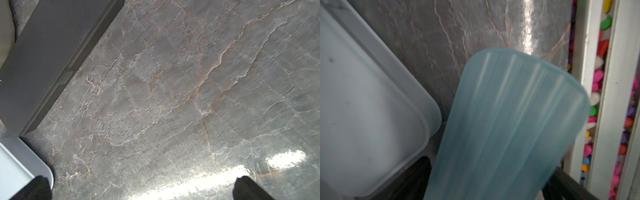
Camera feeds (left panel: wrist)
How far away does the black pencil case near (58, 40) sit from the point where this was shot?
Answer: ~7.2 inches
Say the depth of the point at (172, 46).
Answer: ~7.2 inches
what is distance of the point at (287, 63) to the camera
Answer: ~6.5 inches
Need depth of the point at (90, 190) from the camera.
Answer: ~9.0 inches
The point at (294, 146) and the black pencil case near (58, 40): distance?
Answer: ~8.9 inches
